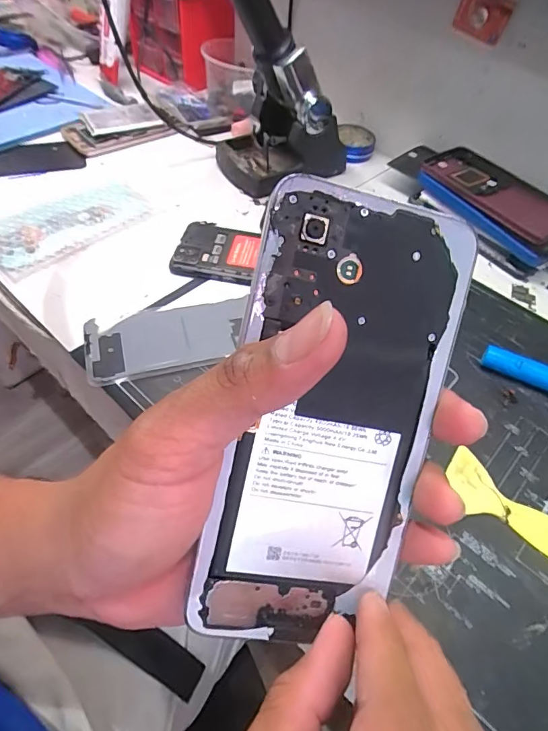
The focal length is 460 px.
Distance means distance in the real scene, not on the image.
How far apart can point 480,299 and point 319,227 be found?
13.70 inches

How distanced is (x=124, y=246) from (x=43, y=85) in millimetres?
342

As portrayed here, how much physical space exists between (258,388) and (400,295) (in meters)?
0.070

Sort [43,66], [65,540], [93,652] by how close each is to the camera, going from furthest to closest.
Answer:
[43,66]
[93,652]
[65,540]

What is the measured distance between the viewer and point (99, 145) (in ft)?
1.838

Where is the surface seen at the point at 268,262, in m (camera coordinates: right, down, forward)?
(-0.002, -0.034, 0.153)

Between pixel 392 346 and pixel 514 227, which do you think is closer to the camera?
pixel 392 346

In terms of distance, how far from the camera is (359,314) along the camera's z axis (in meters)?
0.160

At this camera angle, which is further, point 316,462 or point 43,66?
point 43,66

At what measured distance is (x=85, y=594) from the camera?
0.158 metres

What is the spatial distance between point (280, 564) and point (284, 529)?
0.043 feet

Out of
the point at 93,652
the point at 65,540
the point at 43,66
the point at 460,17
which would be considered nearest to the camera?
the point at 65,540

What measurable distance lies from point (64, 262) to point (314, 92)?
1.040 ft

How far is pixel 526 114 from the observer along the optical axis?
54.7cm

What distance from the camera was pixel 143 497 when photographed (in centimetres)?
13.3

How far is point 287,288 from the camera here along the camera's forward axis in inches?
6.03

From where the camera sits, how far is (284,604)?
17.0cm

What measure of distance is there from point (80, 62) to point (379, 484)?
2.793 feet

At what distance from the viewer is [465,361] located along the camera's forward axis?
1.298 feet

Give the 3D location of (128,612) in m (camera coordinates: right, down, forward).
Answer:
(-0.052, 0.087, 0.163)

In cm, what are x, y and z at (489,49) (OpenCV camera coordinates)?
(22.6, -33.1, 48.3)

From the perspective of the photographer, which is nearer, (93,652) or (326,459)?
(326,459)

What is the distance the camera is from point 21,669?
329 mm
